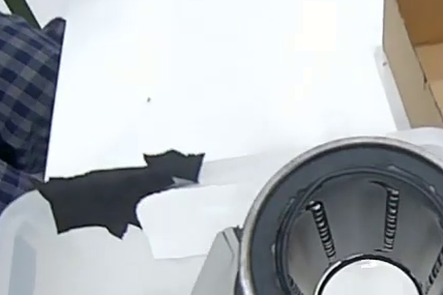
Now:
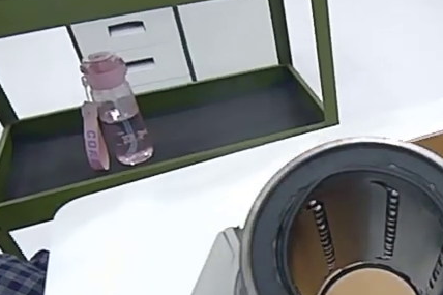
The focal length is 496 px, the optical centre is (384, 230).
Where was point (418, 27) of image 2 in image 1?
out of view
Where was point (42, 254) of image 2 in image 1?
[58, 23]
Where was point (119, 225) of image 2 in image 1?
out of view
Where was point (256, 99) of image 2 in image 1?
out of view
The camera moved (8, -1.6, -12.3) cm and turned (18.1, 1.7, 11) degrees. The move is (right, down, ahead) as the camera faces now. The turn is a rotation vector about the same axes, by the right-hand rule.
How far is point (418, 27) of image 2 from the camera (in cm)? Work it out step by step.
Same point in image 1: out of view, so can't triangulate
Depth ~ 263.4 cm
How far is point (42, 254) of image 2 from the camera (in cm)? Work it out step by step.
Same point in image 1: (58, 23)
Lens distortion: too large to triangulate
Depth ~ 68.5 cm
